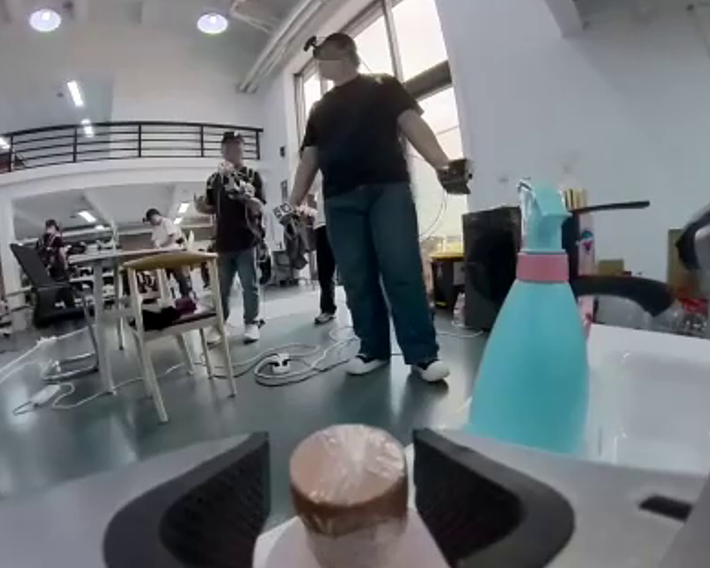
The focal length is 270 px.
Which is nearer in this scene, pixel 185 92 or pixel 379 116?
pixel 379 116

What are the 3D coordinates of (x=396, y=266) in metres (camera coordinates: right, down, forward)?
(0.189, -0.081, 1.259)

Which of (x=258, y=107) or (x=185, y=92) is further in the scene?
(x=258, y=107)

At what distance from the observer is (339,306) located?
3.123 metres

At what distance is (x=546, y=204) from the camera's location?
0.450 ft

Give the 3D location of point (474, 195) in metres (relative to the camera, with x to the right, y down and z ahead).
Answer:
(1.173, -0.878, 2.554)

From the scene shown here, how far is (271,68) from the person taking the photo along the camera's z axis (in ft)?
15.904

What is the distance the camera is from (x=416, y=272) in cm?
127.0

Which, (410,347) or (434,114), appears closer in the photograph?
(410,347)

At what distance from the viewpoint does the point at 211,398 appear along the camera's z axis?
115.9cm

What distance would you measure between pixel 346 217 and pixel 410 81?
118.17 inches

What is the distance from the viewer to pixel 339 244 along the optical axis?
1376 millimetres

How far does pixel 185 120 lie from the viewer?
4629 millimetres

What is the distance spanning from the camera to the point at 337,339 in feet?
6.541

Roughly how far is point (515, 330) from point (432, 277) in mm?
2828

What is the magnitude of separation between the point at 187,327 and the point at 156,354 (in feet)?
3.785

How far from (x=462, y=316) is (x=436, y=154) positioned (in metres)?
1.414

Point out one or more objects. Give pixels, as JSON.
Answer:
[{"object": "brown cap", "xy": [350, 484]}]
